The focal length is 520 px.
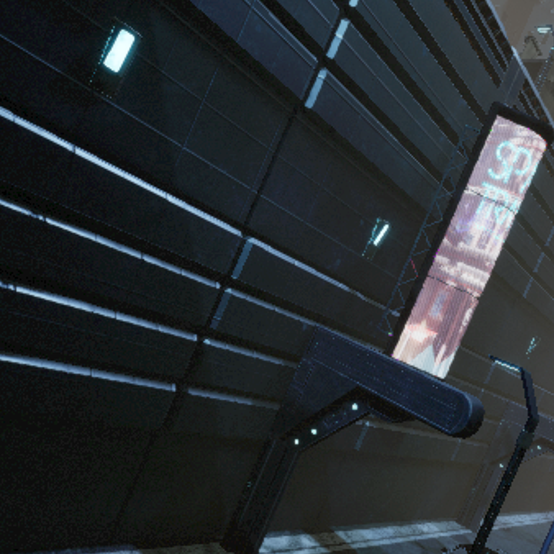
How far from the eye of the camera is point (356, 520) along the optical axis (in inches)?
573

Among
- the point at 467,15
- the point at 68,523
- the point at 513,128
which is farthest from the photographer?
the point at 513,128

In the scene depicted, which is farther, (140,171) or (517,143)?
(517,143)

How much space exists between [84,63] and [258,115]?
287cm

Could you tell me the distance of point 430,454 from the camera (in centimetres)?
1606

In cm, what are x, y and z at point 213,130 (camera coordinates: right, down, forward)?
(-97, -224, 821)

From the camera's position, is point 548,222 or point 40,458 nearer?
point 40,458

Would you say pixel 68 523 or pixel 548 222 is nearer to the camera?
pixel 68 523

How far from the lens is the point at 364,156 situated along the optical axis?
10.4 metres

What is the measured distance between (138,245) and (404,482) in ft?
39.7

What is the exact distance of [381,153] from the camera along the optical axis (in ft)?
34.9

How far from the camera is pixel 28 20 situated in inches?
245

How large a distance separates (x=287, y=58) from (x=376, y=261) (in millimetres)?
5037

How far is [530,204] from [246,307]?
35.3 feet

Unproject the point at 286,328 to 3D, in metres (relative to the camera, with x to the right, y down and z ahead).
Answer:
(0.18, 1.03, 10.17)

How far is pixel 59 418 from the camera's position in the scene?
298 inches

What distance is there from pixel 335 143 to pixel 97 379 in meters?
5.96

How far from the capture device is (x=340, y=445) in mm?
12543

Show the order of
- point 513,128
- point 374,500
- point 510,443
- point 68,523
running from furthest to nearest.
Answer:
point 510,443
point 374,500
point 513,128
point 68,523

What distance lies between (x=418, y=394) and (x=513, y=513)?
20.2 metres

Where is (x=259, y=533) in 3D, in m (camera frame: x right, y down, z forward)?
(-0.34, 5.15, 10.25)

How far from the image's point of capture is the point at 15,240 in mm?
6520

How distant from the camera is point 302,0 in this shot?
8.41 m
